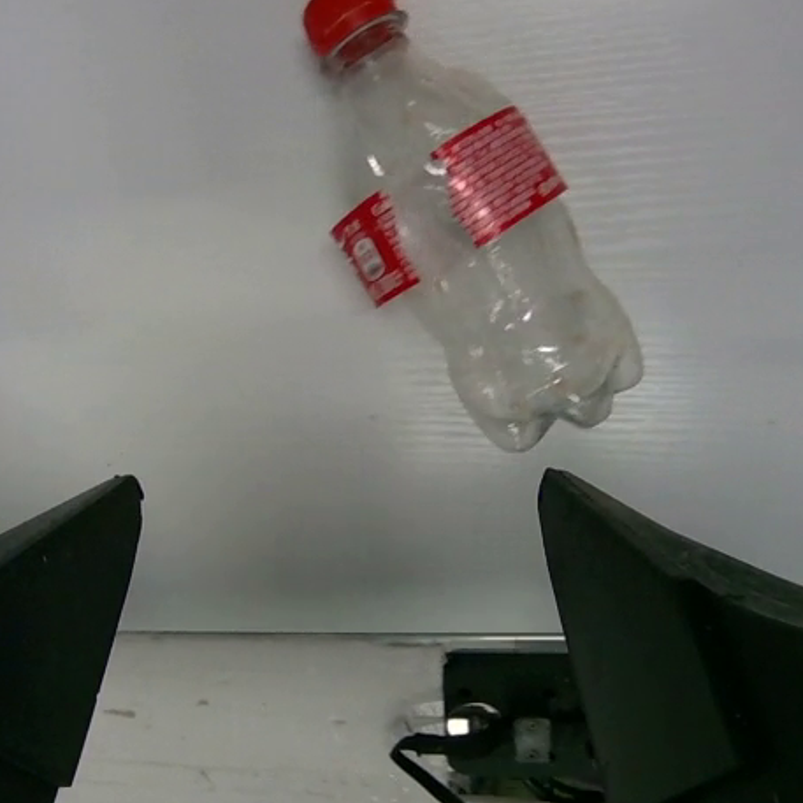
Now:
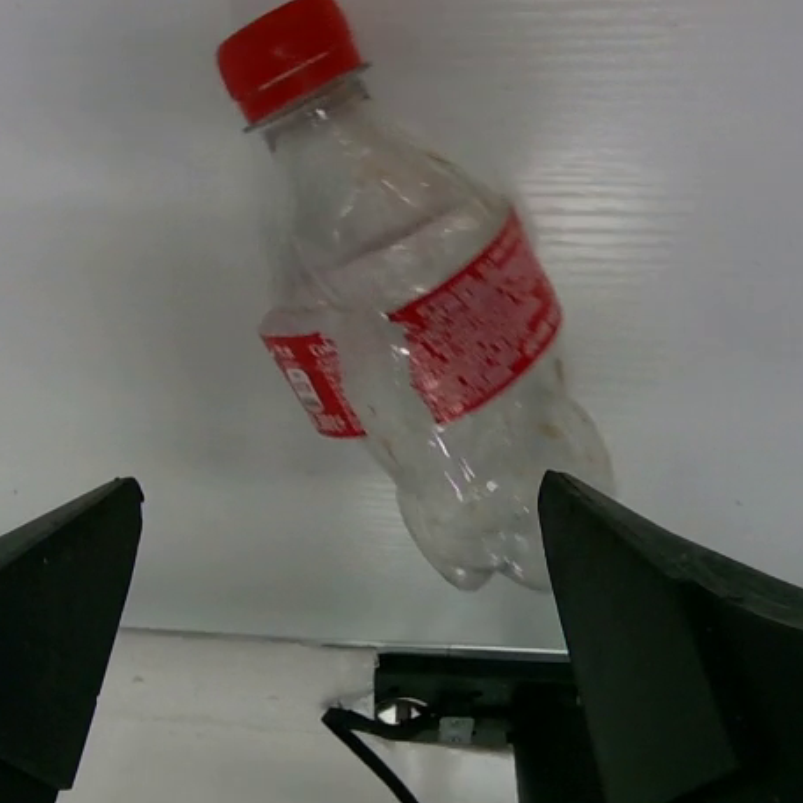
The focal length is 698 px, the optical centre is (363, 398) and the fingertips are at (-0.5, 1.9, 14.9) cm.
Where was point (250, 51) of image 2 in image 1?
[321, 5]
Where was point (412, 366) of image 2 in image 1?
[451, 196]
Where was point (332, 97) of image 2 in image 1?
[378, 36]
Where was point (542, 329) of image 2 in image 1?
[551, 182]
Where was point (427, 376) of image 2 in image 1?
[465, 203]
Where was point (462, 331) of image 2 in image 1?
[488, 166]
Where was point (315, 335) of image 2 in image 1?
[376, 195]
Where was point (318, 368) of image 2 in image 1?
[379, 227]
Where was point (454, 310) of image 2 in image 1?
[479, 148]
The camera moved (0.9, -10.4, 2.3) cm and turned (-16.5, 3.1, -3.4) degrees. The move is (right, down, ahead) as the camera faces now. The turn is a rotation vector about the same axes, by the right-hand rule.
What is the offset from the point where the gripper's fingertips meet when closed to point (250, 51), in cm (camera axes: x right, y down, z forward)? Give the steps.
In image 1: (321, 5)
Lens distortion: small
With the camera's turn undone = (321, 5) rotated by (16.5, -3.1, 3.4) degrees = (304, -328)
Disparity in y = -328 - 51 = -379 px
Pixels from centre = -328 - 398 = -726 px
Depth = (focal length × move down - pixels from centre × move ahead) / disparity = (698 × (-10.4) - (-726) × 2.3) / (-379) = (-7259.2 - (-1669.8)) / (-379) = -5589.4 / (-379) = 14.7 cm
Right of the camera = (x - centre x) × depth / focal length = (250 - 363) × 14.7 / 698 = -2.4 cm
Down from the camera = (y - centre y) × depth / focal length = (51 - 398) × 14.7 / 698 = -7.3 cm
From the fingertips = (right, down, depth) - fingertips = (-2.4, -7.3, 14.7) - (-0.5, 1.9, 14.9) = (-1.9, -9.2, -0.2) cm
Between the fingers? no
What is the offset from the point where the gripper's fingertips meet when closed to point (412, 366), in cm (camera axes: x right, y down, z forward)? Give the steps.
In image 1: (451, 196)
Lens distortion: small
With the camera's turn undone = (451, 196) rotated by (16.5, -3.1, 3.4) degrees = (442, -41)
Disparity in y = -41 - 366 = -407 px
Pixels from centre = -41 - 398 = -439 px
Depth = (focal length × move down - pixels from centre × move ahead) / disparity = (698 × (-10.4) - (-439) × 2.3) / (-407) = (-7259.2 - (-1009.7)) / (-407) = -6249.5 / (-407) = 15.4 cm
Right of the camera = (x - centre x) × depth / focal length = (412 - 363) × 15.4 / 698 = 1.1 cm
Down from the camera = (y - centre y) × depth / focal length = (366 - 398) × 15.4 / 698 = -0.7 cm
From the fingertips = (right, down, depth) - fingertips = (1.1, -0.7, 15.4) - (-0.5, 1.9, 14.9) = (1.6, -2.6, 0.5) cm
Between the fingers? no
